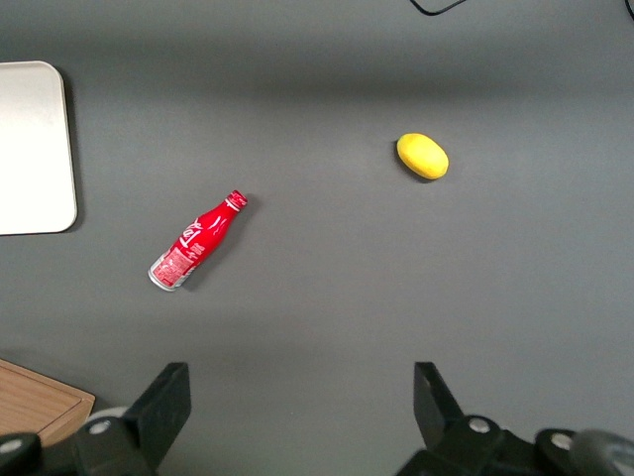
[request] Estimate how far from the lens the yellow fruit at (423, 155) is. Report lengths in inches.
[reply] about 21.0 in
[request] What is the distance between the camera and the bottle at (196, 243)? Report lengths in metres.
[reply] about 0.541 m
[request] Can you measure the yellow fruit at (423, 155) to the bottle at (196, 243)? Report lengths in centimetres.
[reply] about 33.3 cm
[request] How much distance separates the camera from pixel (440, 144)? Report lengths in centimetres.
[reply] about 57.7 cm
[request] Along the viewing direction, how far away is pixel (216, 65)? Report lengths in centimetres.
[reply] about 56.0 cm
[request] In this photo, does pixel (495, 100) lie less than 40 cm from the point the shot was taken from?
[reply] no
